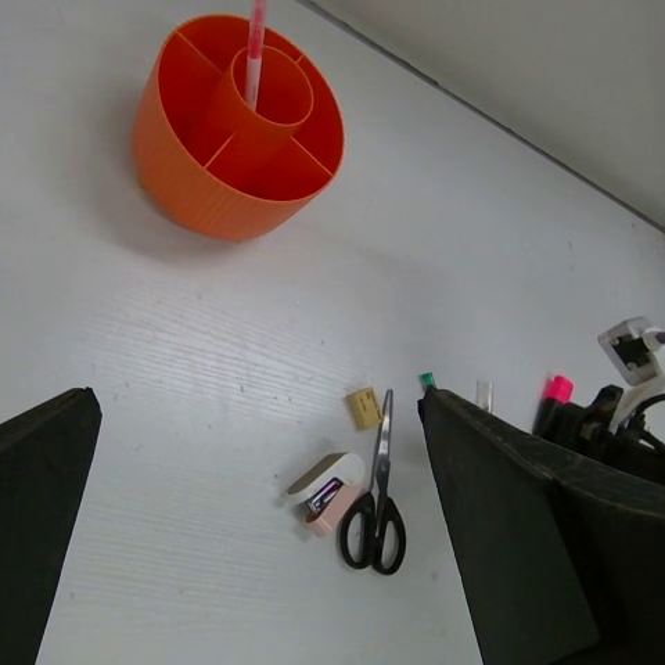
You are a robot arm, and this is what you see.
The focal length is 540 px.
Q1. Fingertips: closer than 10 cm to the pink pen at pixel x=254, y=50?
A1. nope

